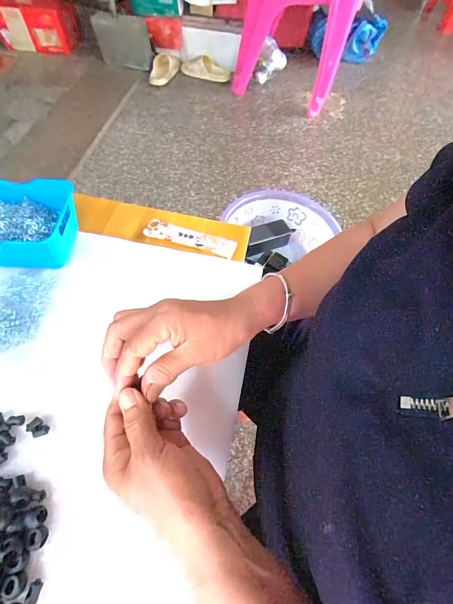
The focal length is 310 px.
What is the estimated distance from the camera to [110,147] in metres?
1.28

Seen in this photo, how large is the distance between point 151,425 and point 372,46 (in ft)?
7.51

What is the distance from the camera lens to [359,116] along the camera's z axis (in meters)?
1.47

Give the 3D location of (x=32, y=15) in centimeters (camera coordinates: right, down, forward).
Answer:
(-91.2, -134.9, 144.3)

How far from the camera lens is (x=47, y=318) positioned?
36.8 cm

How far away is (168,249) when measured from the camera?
435 mm

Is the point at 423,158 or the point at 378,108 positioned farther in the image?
the point at 378,108

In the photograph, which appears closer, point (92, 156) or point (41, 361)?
point (41, 361)

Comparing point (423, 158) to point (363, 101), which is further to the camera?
point (363, 101)

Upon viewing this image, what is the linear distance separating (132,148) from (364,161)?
1.00 metres

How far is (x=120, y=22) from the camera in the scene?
1349 mm

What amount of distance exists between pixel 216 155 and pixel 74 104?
0.75 meters

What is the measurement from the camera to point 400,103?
1520mm

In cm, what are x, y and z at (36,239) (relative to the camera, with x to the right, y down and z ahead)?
(-23.8, -7.9, 38.4)

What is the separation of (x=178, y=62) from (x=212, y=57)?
6.85 inches

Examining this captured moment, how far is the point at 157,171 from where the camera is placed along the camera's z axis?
1236mm

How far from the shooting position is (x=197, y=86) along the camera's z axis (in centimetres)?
153.9

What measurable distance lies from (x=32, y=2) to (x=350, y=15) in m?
1.41

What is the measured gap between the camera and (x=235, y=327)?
0.879 ft

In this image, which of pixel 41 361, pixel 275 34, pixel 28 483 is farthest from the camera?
pixel 275 34

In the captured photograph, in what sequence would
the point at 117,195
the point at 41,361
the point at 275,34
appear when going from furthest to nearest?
the point at 275,34 > the point at 117,195 > the point at 41,361

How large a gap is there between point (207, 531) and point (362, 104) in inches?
72.94

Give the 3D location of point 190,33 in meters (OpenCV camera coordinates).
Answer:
(-0.164, -1.225, 1.398)
